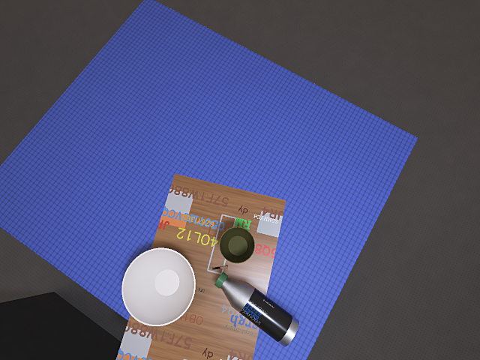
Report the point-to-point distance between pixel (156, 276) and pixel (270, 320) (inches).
around 10 inches
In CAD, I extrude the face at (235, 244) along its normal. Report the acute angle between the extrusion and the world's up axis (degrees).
around 0 deg
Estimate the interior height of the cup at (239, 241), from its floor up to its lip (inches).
around 3 inches
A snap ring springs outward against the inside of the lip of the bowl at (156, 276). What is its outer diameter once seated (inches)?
around 5 inches
